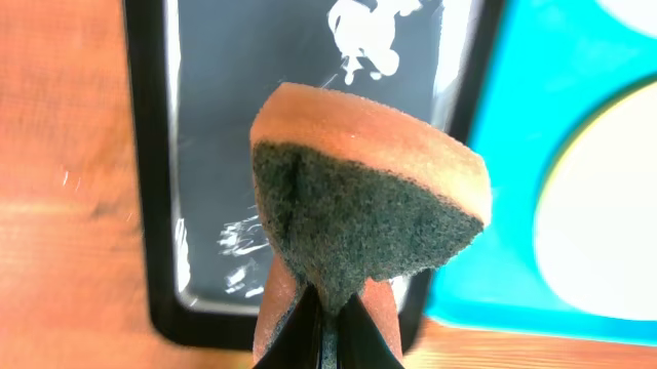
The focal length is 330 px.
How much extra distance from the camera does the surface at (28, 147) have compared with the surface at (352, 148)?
0.152 m
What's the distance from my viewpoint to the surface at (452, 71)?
0.199 m
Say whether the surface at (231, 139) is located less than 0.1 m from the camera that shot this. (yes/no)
no
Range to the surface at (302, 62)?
0.197 m
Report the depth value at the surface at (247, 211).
0.232 m
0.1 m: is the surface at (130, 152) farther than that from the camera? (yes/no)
yes
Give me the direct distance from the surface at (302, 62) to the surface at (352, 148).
0.145 m
